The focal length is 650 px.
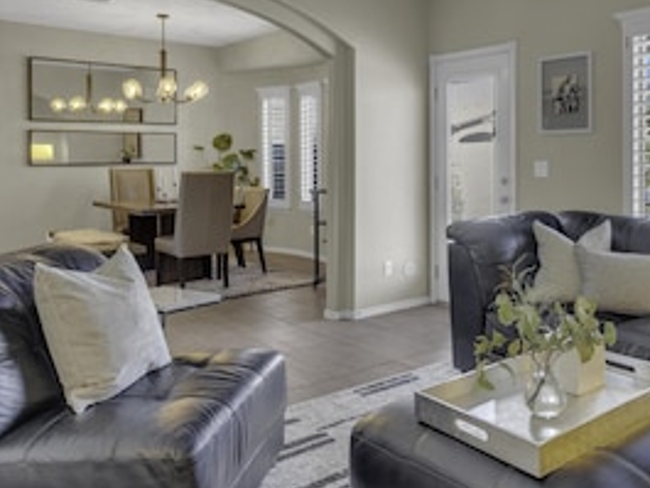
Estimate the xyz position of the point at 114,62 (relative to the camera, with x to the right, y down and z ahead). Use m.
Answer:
(-2.45, -2.24, 8.28)

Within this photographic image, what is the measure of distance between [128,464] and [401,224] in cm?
376

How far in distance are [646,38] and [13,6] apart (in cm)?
611

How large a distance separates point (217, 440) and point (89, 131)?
6831 millimetres

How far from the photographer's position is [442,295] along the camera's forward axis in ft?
18.7

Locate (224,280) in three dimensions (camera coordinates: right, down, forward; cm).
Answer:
(-90, 32, 679)

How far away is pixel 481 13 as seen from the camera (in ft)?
16.4

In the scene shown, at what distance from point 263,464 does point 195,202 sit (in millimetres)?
3978

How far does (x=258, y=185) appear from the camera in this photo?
29.6 feet

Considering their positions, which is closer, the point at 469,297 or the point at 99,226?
the point at 469,297

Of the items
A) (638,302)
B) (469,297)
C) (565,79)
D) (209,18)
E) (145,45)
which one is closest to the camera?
(638,302)

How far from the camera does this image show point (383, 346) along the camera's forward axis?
179 inches

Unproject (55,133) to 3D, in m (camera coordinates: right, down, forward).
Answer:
(-2.97, -1.32, 8.08)

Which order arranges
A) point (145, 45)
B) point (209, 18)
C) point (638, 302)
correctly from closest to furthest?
point (638, 302), point (209, 18), point (145, 45)

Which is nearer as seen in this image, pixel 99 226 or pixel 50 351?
pixel 50 351

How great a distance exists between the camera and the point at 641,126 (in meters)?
3.92

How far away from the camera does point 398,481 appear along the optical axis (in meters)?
1.94

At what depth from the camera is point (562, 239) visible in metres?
3.52

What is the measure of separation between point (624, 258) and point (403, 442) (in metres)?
1.89

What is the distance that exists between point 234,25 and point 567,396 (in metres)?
6.50

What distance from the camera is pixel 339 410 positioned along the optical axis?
11.3 feet

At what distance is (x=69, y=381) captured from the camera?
7.83 ft
